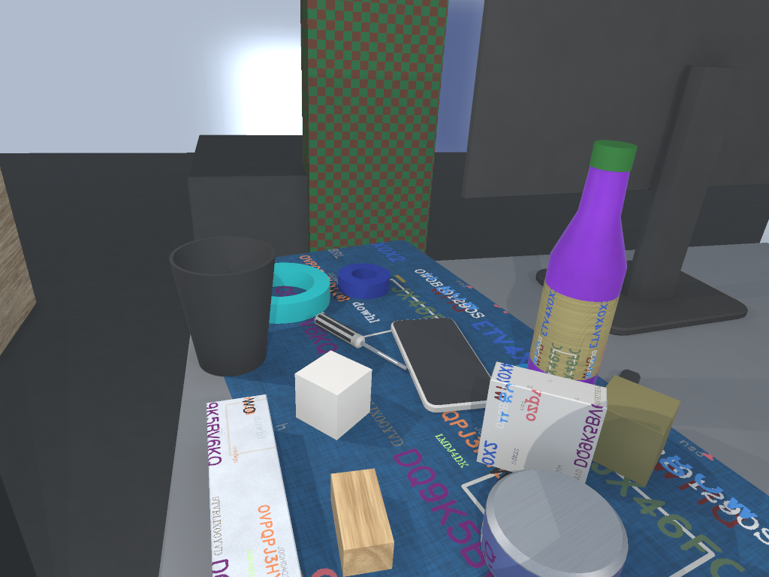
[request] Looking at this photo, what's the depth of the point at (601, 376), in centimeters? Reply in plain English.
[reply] Somewhere near 52.9 cm.
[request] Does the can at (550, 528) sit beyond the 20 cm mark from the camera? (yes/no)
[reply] yes
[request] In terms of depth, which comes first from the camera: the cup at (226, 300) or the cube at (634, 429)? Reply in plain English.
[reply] The cube sits closer.
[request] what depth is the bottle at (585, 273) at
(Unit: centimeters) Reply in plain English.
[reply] It's roughly 41.0 cm from the lens.
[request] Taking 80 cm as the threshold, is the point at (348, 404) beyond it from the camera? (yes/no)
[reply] no
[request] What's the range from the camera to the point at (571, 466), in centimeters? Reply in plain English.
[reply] The point at (571, 466) sits about 38.6 cm away.
